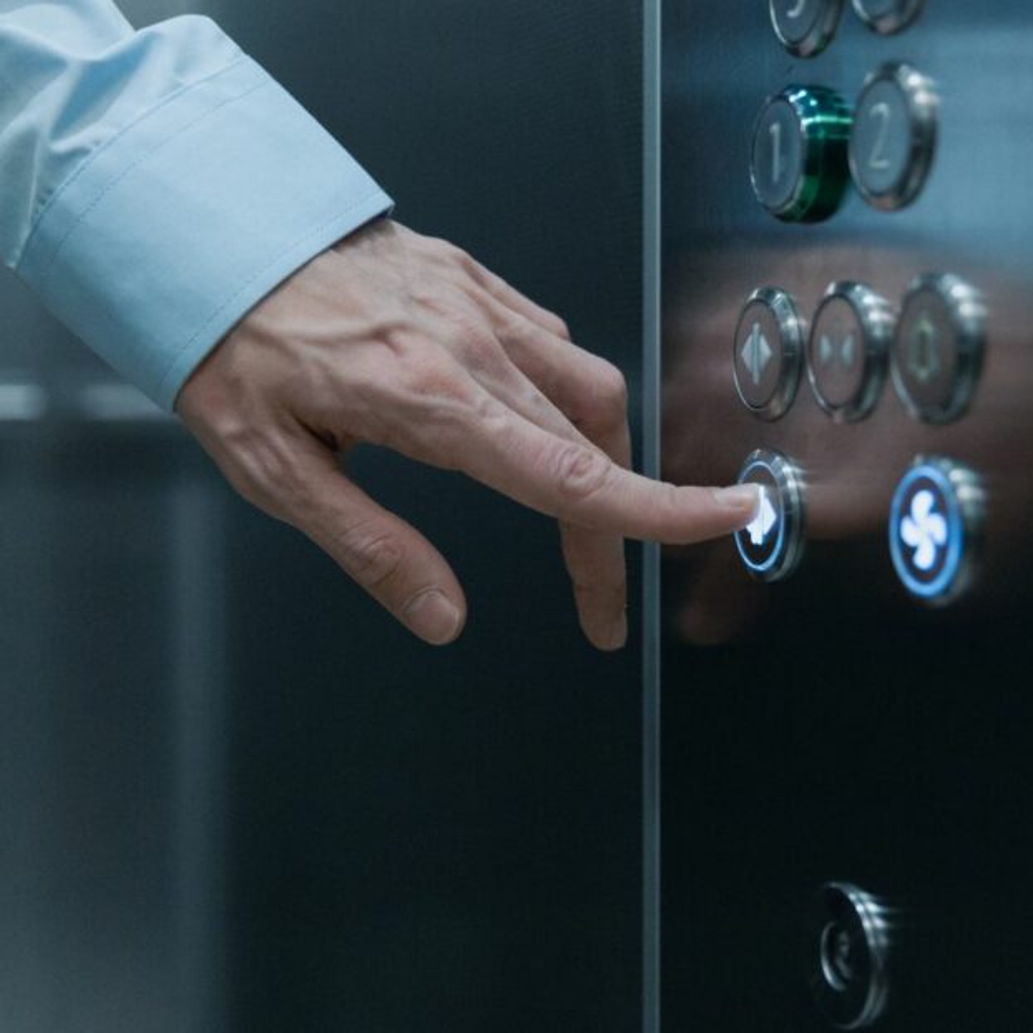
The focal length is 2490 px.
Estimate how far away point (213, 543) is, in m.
1.047
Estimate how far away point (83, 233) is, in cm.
79.0
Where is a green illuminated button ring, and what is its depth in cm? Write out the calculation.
Location: (801, 153)
Edge pixels: (793, 221), (809, 87)
Apparent size = sqrt((809 - 793)^2 + (221 - 87)^2) = 135 px
Real size ≈ 3.9 cm
Depth = focal length * real size / apparent size = 2490 * 3.9 / 135 = 71.9 cm
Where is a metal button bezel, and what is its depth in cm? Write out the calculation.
Location: (964, 344)
Edge pixels: (940, 424), (950, 274)
Apparent size = sqrt((950 - 940)^2 + (424 - 274)^2) = 150 px
Real size ≈ 3.9 cm
Depth = focal length * real size / apparent size = 2490 * 3.9 / 150 = 64.7 cm
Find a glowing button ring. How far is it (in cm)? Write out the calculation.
Location: (937, 530)
Edge pixels: (932, 605), (942, 460)
Apparent size = sqrt((942 - 932)^2 + (605 - 460)^2) = 145 px
Real size ≈ 3.9 cm
Depth = focal length * real size / apparent size = 2490 * 3.9 / 145 = 67.0 cm
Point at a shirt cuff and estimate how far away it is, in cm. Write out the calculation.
Location: (193, 221)
Edge pixels: (63, 321), (319, 127)
Apparent size = sqrt((319 - 63)^2 + (321 - 127)^2) = 321 px
Real size ≈ 10.1 cm
Depth = focal length * real size / apparent size = 2490 * 10.1 / 321 = 78.3 cm
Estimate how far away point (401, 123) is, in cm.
103.6
